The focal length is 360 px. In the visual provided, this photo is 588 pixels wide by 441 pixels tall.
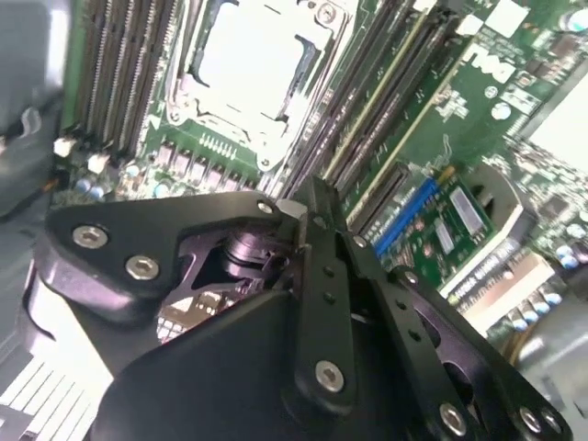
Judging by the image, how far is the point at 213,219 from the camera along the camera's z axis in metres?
0.096

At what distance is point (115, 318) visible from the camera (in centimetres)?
6.7

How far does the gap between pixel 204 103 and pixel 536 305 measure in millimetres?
236

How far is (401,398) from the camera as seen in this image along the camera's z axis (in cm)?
7.2

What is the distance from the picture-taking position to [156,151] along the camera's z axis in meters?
0.213

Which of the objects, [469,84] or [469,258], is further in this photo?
[469,84]

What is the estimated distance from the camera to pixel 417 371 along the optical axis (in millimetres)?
73

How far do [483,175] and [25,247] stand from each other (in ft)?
0.792

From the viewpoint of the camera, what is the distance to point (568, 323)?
0.221 meters

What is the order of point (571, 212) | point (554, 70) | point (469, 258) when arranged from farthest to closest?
1. point (571, 212)
2. point (554, 70)
3. point (469, 258)

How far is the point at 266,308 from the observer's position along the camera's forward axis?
0.081 m

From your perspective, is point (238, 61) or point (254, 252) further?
point (238, 61)

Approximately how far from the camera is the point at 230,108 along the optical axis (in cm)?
18.9

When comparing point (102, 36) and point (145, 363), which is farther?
point (102, 36)

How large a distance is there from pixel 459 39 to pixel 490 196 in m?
0.066

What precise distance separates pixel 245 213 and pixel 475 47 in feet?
0.451

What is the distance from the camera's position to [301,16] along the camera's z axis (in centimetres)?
16.3

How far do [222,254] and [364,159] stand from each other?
11.7 centimetres

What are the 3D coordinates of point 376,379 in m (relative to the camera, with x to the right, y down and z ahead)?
(0.017, 0.034, 0.076)

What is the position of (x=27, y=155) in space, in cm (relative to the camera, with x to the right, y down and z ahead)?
(-14.8, -3.5, 20.0)

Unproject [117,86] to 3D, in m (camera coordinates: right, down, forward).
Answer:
(-0.094, -0.071, 0.194)

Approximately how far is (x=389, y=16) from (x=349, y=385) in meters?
0.159

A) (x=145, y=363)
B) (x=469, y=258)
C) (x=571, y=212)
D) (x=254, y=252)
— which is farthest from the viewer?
(x=571, y=212)
